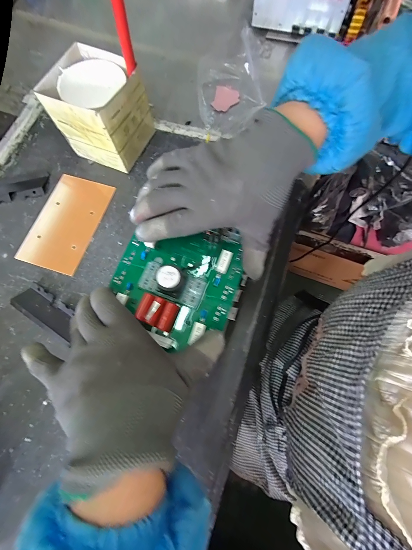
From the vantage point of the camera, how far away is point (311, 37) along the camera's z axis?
0.195m

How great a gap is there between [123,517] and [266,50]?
2.394 ft

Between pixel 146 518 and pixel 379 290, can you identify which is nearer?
pixel 146 518

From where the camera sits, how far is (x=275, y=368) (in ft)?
1.275

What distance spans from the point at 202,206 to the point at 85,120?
0.806 feet

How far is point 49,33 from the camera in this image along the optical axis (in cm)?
55.8

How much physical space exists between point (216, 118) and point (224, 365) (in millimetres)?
430

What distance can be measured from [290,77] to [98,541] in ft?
1.146

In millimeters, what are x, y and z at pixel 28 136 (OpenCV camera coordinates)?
(-333, -259, 451)

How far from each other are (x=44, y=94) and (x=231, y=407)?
47.9cm

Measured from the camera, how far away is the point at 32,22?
0.572 meters

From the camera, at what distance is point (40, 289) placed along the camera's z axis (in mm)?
349

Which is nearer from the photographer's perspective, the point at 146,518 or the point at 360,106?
the point at 146,518

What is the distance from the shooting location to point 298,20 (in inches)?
19.06

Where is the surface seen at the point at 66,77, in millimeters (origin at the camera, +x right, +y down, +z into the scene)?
(-201, -286, 348)

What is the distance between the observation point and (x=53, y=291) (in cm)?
35.0

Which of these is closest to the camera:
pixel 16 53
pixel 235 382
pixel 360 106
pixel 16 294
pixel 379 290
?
pixel 360 106

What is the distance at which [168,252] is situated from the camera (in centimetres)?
25.9

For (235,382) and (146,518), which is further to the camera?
(235,382)

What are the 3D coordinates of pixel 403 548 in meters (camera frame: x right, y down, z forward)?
(0.100, 0.138, 0.122)

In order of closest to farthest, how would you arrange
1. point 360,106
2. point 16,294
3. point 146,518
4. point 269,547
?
point 146,518 < point 360,106 < point 16,294 < point 269,547

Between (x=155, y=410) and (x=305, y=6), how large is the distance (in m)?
0.711

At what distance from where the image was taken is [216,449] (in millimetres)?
284
